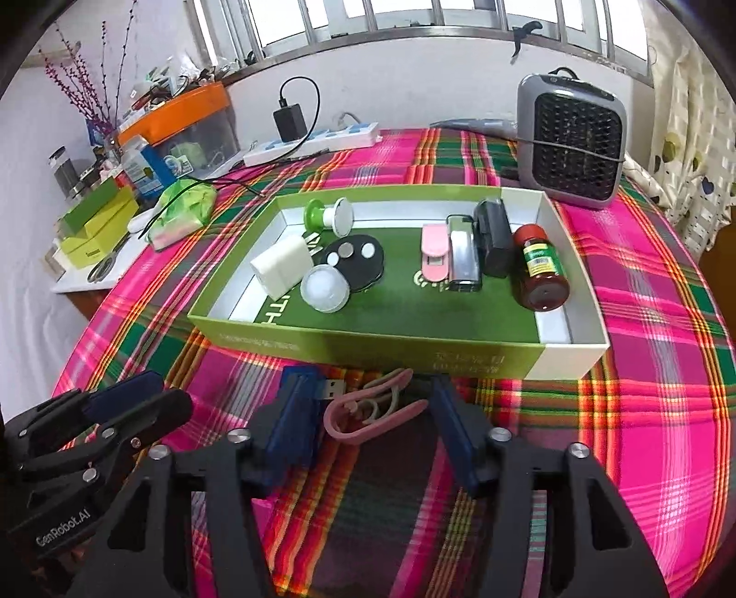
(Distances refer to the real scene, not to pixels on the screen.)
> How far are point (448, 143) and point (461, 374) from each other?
approx 37.5 centimetres
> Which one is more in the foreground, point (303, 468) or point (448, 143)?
Closer: point (303, 468)
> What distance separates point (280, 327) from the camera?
Point (280, 327) sits about 13.5 centimetres away.
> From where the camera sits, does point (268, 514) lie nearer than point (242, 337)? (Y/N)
Y
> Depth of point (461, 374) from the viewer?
Point (461, 374) sits about 13.5 centimetres away.
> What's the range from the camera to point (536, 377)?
About 12.4 centimetres from the camera.
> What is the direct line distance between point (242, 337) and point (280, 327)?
Looks like 3.8 centimetres.
